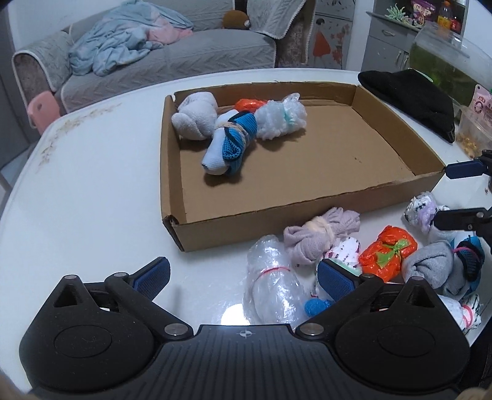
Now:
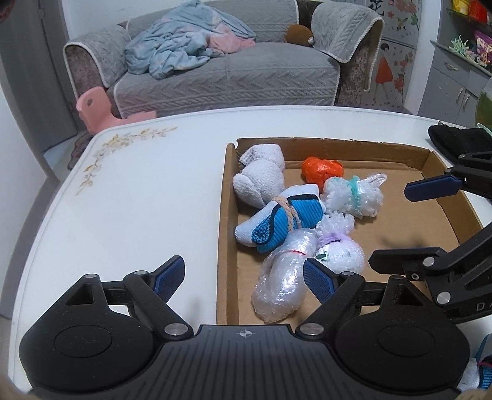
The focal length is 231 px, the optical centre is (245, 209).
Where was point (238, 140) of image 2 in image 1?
[175, 93]
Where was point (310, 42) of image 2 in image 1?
[246, 25]
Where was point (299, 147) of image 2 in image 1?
[230, 93]
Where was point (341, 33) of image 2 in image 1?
[274, 12]
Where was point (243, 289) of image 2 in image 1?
[189, 204]
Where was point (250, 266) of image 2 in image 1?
[196, 185]
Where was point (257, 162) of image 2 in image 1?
[192, 103]
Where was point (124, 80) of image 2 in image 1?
[70, 82]
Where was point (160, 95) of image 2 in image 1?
[105, 92]
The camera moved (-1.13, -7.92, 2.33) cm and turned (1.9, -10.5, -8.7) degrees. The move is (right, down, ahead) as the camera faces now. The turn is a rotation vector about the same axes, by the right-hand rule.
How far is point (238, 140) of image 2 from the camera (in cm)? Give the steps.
Same point in image 1: (175, 93)
Lens distortion: too large to triangulate
Depth by eye: about 29.3 cm
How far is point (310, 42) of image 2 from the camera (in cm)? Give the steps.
Same point in image 1: (246, 25)
Lens distortion: too large to triangulate
Depth by eye: about 113.3 cm
